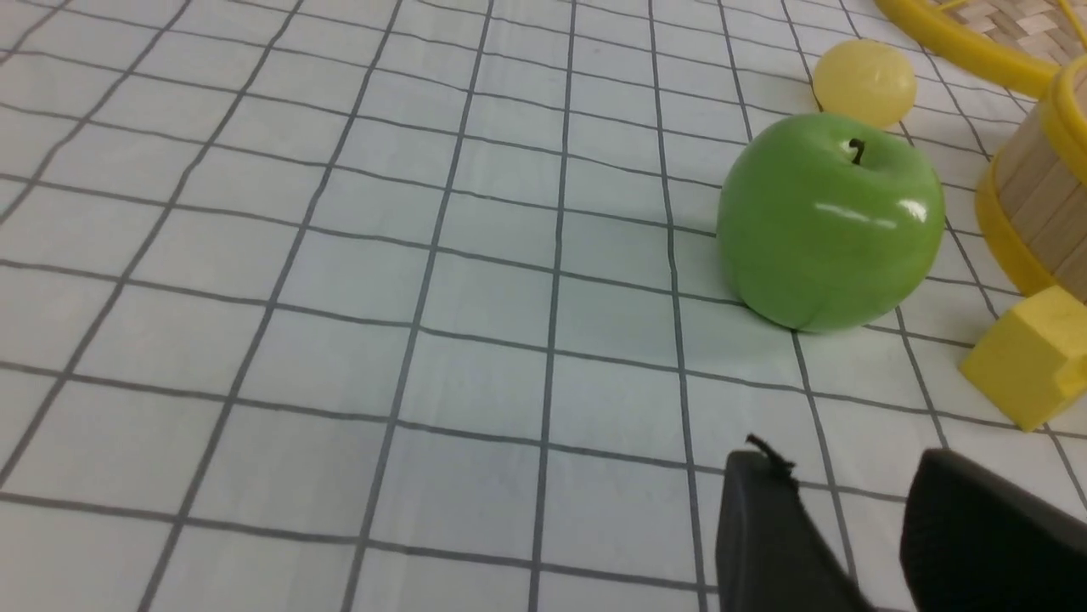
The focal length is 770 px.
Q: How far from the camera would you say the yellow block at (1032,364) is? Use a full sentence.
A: From the viewpoint of this photo, the yellow block at (1032,364) is 0.29 m away.
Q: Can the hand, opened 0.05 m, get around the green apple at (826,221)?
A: no
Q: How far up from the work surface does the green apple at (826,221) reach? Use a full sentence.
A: In this pose, the height of the green apple at (826,221) is 0.07 m.
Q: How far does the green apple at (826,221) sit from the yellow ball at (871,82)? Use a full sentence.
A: The distance separating the yellow ball at (871,82) and the green apple at (826,221) is roughly 0.19 m.
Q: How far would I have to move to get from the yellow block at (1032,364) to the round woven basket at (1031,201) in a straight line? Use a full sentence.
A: Measured point to point, the yellow block at (1032,364) and the round woven basket at (1031,201) are 0.12 m apart.
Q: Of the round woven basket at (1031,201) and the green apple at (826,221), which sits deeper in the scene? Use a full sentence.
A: Of the round woven basket at (1031,201) and the green apple at (826,221), the more distant from the viewpoint is the round woven basket.
